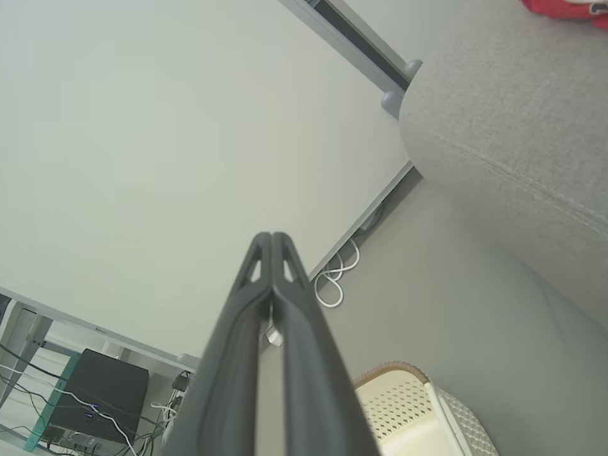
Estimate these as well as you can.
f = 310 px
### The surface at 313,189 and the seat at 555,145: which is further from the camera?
The surface at 313,189, I'd say.

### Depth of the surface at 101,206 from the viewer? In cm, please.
Close to 69.8cm.

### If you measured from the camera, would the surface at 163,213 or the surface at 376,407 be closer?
Going with the surface at 376,407.

